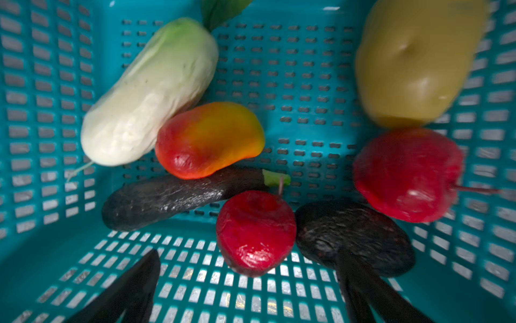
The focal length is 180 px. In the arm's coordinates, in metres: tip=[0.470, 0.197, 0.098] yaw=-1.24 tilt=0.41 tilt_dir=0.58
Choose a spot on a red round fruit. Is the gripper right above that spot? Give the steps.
Red round fruit: at (255, 229)
Going straight down, the gripper lands at: (250, 236)
Offset right in the image ≈ 0.003 m
Offset up in the image ≈ 0.003 m
Image right, in the arm's axes = (cos(yaw), sin(yaw)) = (cos(-1.24), sin(-1.24)) = (0.325, -0.946)
Image up, in the arm's axes = (-sin(yaw), cos(yaw)) = (0.946, 0.325)
Move = offset right · image right + offset up · image up = 0.003 · (0.325, -0.946) + 0.003 · (0.946, 0.325) = (0.004, -0.002) m
Goal = tip + move = (0.470, 0.197) + (0.004, -0.002) = (0.474, 0.195) m
Distance to move = √(0.004² + (-0.002)²) = 0.004 m
Lined up (within 0.02 m)? 0.004 < 0.02, so yes
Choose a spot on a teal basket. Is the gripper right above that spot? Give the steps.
Teal basket: at (70, 43)
Going straight down, the gripper lands at: (250, 236)
Offset right in the image ≈ -0.149 m
Offset up in the image ≈ 0.133 m
Image right, in the arm's axes = (cos(yaw), sin(yaw)) = (cos(-1.24), sin(-1.24)) = (0.325, -0.946)
Image up, in the arm's axes = (-sin(yaw), cos(yaw)) = (0.946, 0.325)
Move = offset right · image right + offset up · image up = -0.149 · (0.325, -0.946) + 0.133 · (0.946, 0.325) = (0.077, 0.184) m
Goal = tip + move = (0.470, 0.197) + (0.077, 0.184) = (0.547, 0.381) m
Distance to move = √(0.077² + 0.184²) = 0.199 m
Lined up (within 0.02 m)? 0.199 ≥ 0.02, so no
